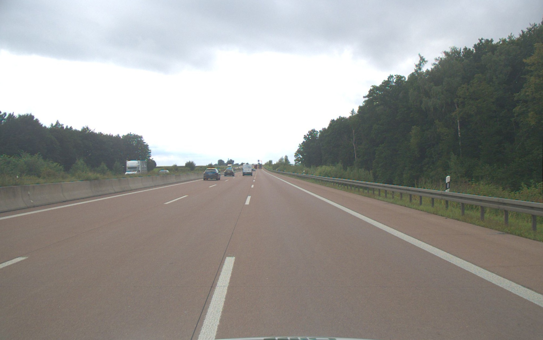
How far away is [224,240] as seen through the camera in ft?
32.2

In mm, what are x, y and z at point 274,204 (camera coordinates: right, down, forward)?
(-74, 1514, 19627)

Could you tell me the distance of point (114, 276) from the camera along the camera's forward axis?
6.50 metres

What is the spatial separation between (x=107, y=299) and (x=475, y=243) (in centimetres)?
754

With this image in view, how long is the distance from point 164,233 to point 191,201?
10244 millimetres

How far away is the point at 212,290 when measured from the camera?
574cm

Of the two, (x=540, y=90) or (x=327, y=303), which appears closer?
(x=327, y=303)

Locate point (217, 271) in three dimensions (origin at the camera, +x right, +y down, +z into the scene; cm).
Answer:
(-87, 149, 687)

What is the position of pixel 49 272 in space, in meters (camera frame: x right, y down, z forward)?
(-3.31, 1.46, 6.68)

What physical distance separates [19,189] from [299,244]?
12.3 m

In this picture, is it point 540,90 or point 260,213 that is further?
point 540,90

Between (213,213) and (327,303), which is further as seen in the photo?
(213,213)

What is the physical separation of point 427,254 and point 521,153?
70.8 meters

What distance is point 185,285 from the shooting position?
6.05 meters

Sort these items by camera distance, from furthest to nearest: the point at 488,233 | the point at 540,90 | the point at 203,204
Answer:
the point at 540,90, the point at 203,204, the point at 488,233

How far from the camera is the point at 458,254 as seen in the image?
8367 mm

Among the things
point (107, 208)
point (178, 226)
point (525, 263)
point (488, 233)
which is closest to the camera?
point (525, 263)

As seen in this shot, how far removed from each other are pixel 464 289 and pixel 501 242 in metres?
4.61

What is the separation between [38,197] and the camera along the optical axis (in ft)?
59.3

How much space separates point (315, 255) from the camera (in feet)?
26.7

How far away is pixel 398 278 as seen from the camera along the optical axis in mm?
6491

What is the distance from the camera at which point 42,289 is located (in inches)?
226

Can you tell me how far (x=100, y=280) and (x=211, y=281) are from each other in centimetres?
157
